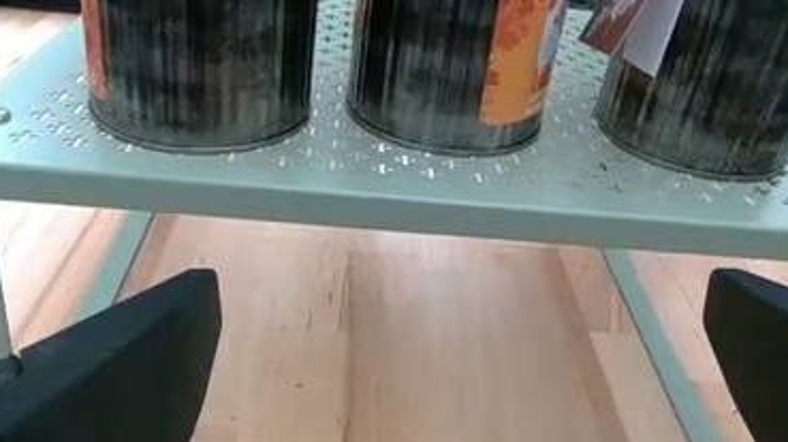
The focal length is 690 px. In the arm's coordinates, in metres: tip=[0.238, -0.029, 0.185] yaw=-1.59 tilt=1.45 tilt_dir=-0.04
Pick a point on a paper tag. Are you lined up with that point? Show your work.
Paper tag: pixel (526, 26)
Where the gripper would land, going straight down: below the picture
Error right in the picture ≈ 0.026 m
Error up in the picture ≈ 0.135 m
Picture right, in the arm's axes = (cos(yaw), sin(yaw)) = (cos(-1.59), sin(-1.59)) = (-0.019, -1.000)
Picture up, in the arm's axes = (-sin(yaw), cos(yaw)) = (1.000, -0.019)
Move = error right × picture right + error up × picture up = 0.026 × (-0.019, -1.000) + 0.135 × (1.000, -0.019) = (0.135, -0.029) m
Target = tip + move = (0.238, -0.029) + (0.135, -0.029) = (0.373, -0.058) m
Distance to move = √(0.135² + (-0.029)²) = 0.138 m
Lined up (within 0.02 m)? 0.138 ≥ 0.02, so no
